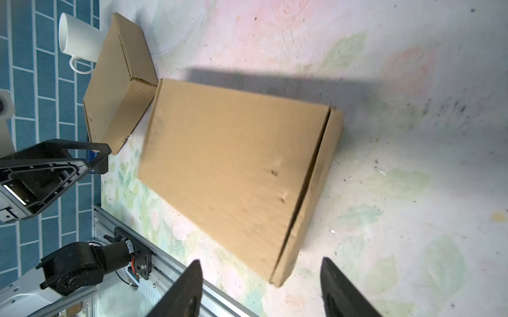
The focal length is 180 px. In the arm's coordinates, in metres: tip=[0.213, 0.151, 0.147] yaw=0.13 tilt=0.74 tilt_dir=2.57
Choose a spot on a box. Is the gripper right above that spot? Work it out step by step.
Box: at (239, 151)
Going straight down, the gripper lands at: (324, 210)
Error right in the image ≈ -0.073 m
Error up in the image ≈ 0.063 m
Image right, in the arm's axes = (cos(yaw), sin(yaw)) = (cos(0.13), sin(0.13)) = (0.992, 0.130)
Image up, in the arm's axes = (-sin(yaw), cos(yaw)) = (-0.130, 0.992)
Move = error right · image right + error up · image up = -0.073 · (0.992, 0.130) + 0.063 · (-0.130, 0.992) = (-0.081, 0.053) m
New position = tip + move = (0.213, 0.151) + (-0.081, 0.053) = (0.132, 0.204) m
Distance to move = √((-0.081)² + 0.053²) = 0.097 m
Lined up (within 0.02 m)? 0.097 ≥ 0.02, so no
